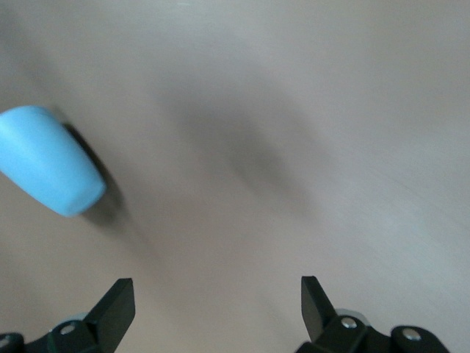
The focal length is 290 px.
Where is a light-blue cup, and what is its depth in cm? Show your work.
Position in the image: (42, 159)
Edges: (17, 185), (71, 136)
Span in pixels = sqrt((71 - 17)^2 + (185 - 136)^2) = 73 px
Physical span: about 7.2 cm
Depth = focal length * physical span / span in pixels = 290 * 7.2 / 73 = 28.6 cm
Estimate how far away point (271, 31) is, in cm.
27.1
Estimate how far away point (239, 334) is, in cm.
30.5
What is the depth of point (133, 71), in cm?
31.0
